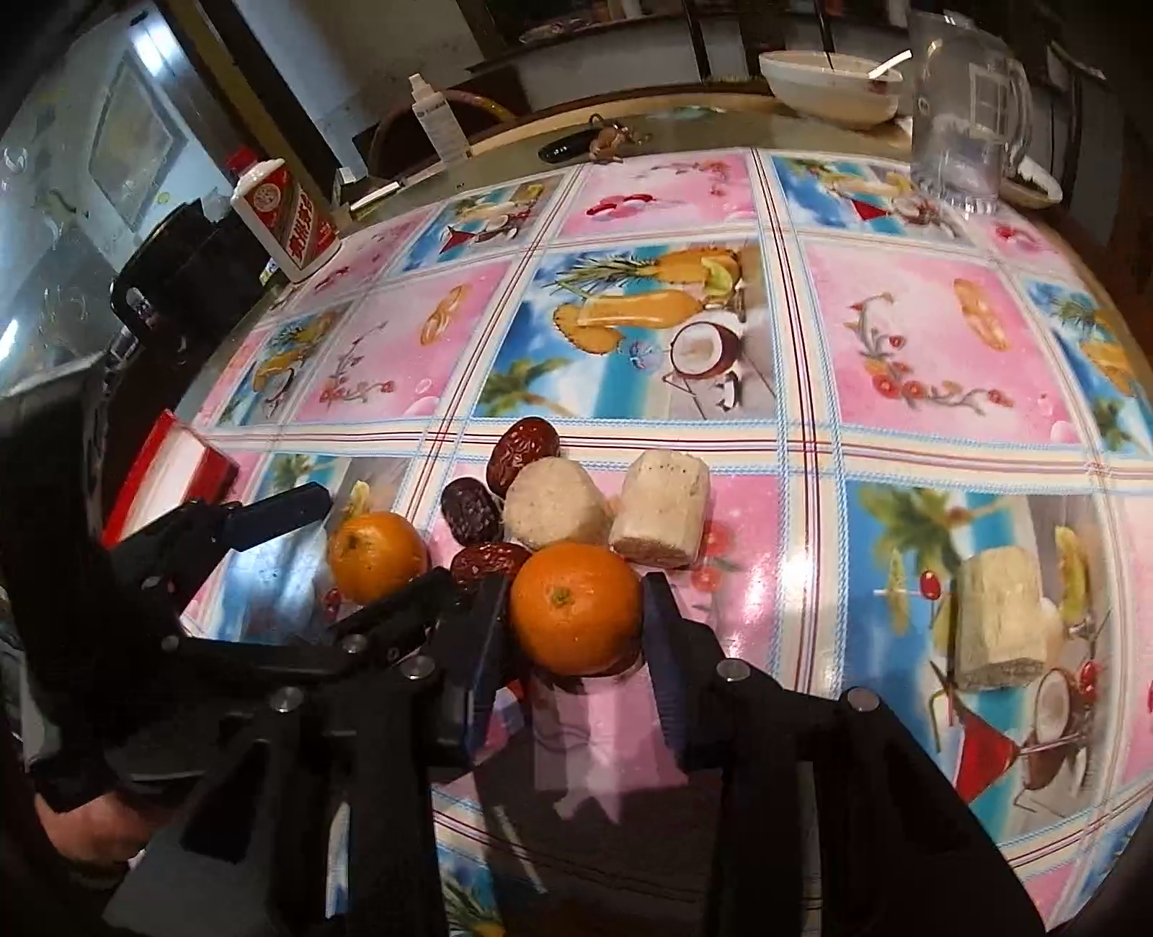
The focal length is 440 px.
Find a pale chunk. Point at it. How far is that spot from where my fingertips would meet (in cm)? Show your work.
Where the fingertips would meet: pixel (575, 597), depth ≈ 12.9 cm
Pale chunk: pixel (658, 525), depth ≈ 11.6 cm
Forward = object depth − fingertip depth = 11.6 − 12.9 = -1.3 cm
Right of the fingertips ≈ 2.2 cm
Down from the fingertips ≈ -2.3 cm
Straight-line distance = √(forward² + right² + down²) = √((-1.3)² + 2.2² + (-2.3)²) = 3.4 cm
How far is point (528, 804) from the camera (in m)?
0.106
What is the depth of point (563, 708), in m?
0.120
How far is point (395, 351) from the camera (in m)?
0.244
